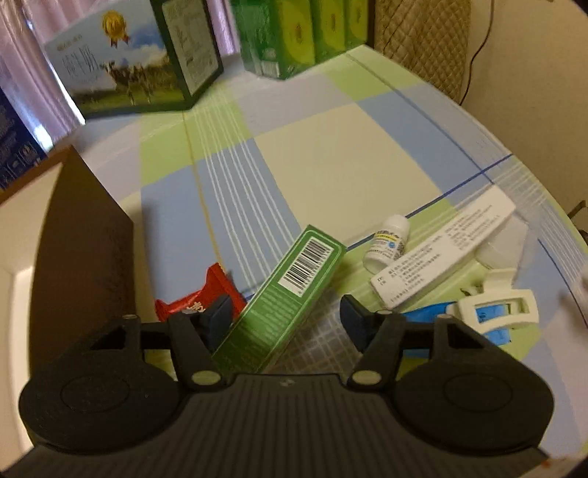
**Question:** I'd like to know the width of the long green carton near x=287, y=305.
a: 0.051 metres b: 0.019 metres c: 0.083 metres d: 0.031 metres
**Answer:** d

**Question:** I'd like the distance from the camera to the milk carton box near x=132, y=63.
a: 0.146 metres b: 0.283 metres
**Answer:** b

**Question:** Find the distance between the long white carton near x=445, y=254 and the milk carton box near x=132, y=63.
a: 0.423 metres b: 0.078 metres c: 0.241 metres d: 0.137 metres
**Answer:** a

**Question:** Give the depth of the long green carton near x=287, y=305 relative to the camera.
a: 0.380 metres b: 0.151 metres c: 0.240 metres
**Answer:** b

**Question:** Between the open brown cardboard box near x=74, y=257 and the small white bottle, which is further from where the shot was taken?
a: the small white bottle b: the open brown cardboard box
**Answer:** a

